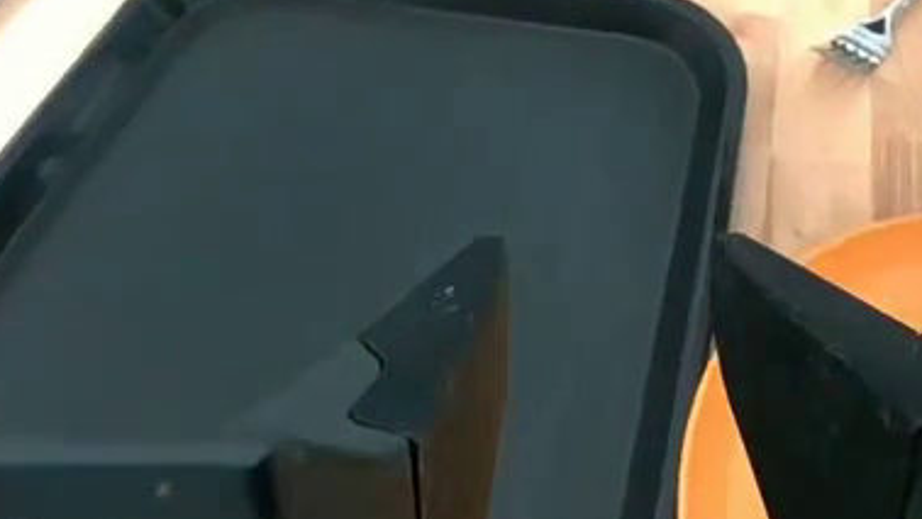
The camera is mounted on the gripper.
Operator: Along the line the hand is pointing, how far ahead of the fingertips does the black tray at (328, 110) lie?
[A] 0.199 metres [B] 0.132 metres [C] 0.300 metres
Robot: [C] 0.300 metres
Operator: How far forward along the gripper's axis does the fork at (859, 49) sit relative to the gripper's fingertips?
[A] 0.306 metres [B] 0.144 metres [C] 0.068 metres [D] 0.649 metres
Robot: [A] 0.306 metres
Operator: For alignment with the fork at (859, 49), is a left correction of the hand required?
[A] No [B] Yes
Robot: [A] No
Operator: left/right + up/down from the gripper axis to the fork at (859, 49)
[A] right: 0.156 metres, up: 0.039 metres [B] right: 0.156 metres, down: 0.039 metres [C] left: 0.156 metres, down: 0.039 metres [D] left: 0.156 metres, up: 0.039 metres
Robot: [B] right: 0.156 metres, down: 0.039 metres
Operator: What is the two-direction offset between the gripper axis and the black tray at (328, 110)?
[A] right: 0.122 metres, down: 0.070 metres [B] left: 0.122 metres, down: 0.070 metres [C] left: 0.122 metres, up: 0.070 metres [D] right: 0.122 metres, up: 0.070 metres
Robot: [B] left: 0.122 metres, down: 0.070 metres
